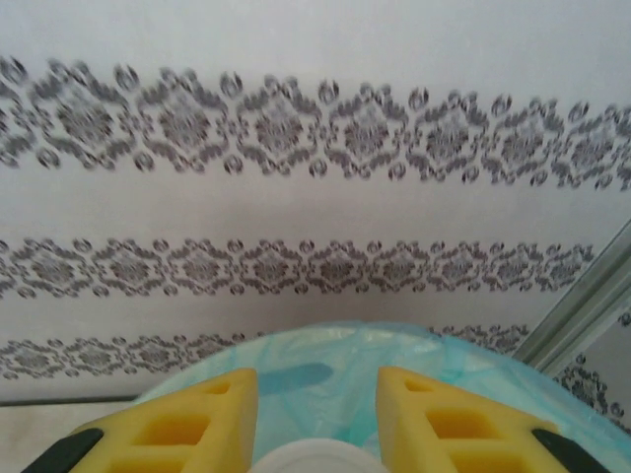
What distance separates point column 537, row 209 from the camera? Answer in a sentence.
I'd say 33.1 cm.

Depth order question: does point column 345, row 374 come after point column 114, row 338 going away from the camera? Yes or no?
No

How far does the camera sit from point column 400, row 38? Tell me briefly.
Around 22.6 cm.

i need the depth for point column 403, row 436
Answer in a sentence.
The camera is 7.2 cm from point column 403, row 436.

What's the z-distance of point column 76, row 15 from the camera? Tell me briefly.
20.0 cm.

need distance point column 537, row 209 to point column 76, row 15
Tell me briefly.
Roughly 35.4 cm in a straight line.

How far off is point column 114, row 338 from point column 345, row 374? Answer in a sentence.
It comes to 28.0 cm.

